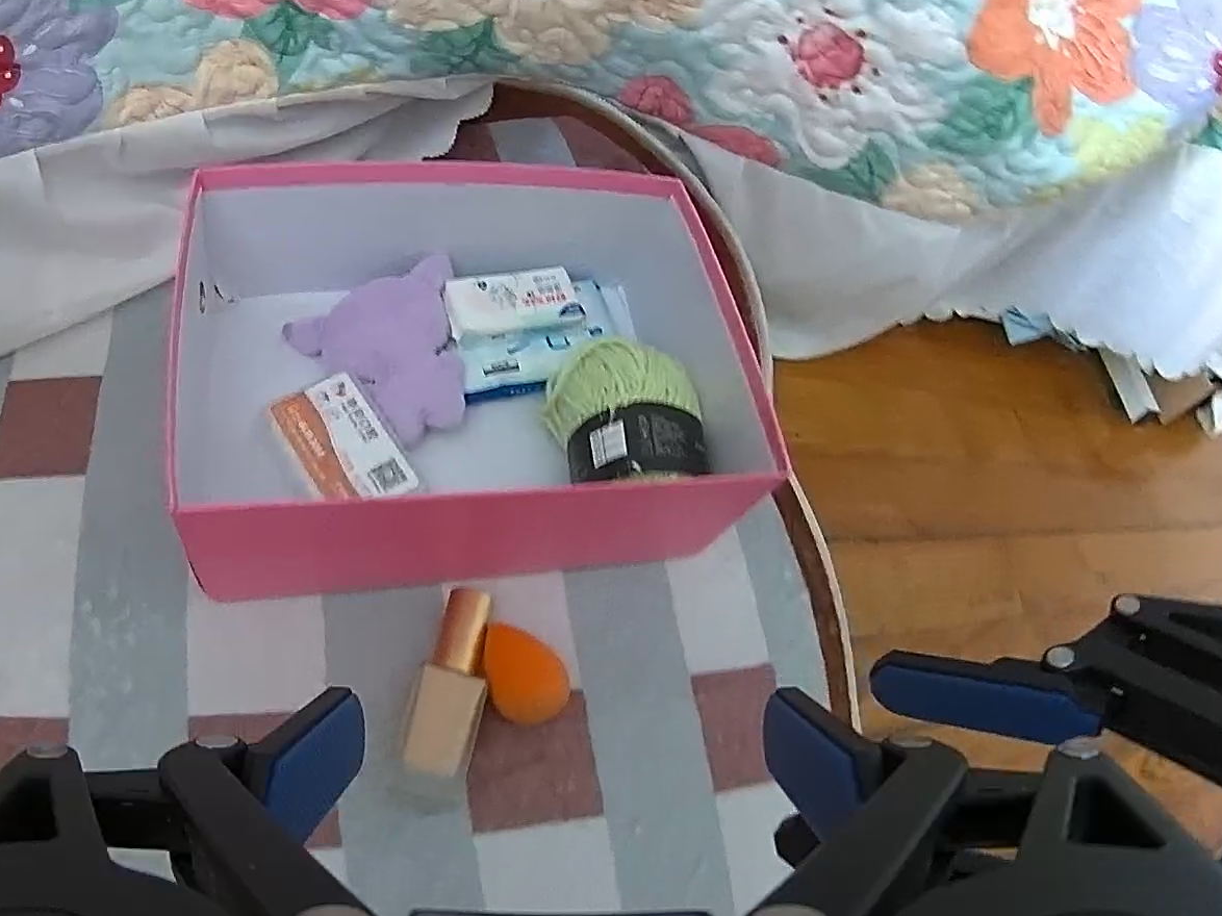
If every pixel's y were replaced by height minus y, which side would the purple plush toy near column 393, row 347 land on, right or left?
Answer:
left
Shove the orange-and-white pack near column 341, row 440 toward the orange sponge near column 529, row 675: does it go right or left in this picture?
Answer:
right
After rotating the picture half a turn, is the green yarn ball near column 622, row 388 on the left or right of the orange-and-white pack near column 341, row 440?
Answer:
left
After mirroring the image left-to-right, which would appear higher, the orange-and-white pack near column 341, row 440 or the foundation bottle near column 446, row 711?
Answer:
the orange-and-white pack
